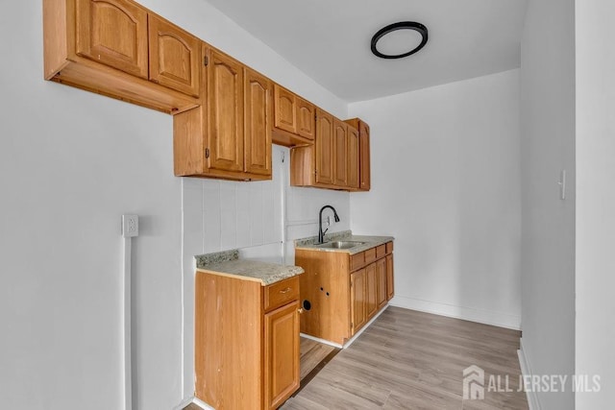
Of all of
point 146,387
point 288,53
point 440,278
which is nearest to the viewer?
point 146,387

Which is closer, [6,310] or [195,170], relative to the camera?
[6,310]

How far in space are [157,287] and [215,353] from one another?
547 millimetres

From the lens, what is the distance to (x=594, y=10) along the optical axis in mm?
812

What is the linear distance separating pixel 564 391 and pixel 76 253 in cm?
215

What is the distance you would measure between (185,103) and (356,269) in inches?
76.7

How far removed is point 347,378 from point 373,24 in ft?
8.87

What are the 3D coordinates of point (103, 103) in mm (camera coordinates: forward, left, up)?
(1399, 1039, 518)

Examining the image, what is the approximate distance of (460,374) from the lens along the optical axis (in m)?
2.06

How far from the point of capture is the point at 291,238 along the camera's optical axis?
2734 millimetres

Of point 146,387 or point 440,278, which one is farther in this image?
point 440,278

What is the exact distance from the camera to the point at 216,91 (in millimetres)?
1611

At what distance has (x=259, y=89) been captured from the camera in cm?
192

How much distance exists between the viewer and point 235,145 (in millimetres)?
1708

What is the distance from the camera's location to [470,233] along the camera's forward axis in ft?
10.0

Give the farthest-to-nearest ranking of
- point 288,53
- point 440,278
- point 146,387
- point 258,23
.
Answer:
point 440,278 > point 288,53 > point 258,23 > point 146,387

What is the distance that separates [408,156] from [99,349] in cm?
332

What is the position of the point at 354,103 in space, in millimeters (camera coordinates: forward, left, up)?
(3787, -642, 1402)

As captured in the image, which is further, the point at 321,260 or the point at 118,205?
the point at 321,260

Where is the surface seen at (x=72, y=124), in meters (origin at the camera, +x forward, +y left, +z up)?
(1.29, 1.10, 0.38)

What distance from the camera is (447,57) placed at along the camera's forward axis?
2.61 metres

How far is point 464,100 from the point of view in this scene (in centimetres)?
307

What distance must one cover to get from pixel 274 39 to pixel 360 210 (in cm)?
226
